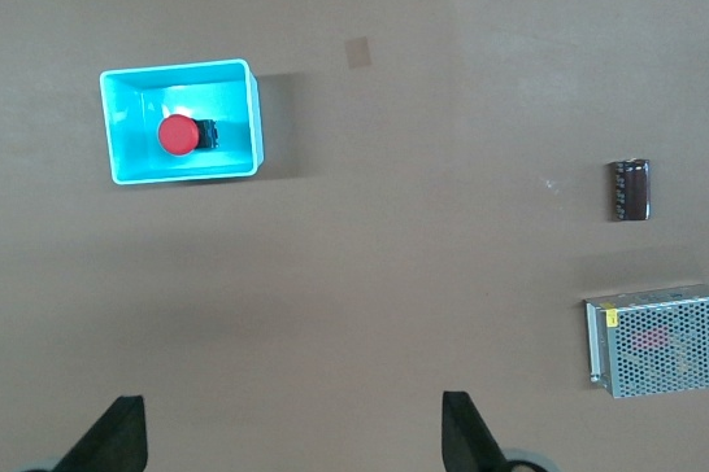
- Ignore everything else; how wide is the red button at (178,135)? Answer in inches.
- 1.5 inches
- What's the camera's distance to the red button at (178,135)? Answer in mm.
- 467 millimeters
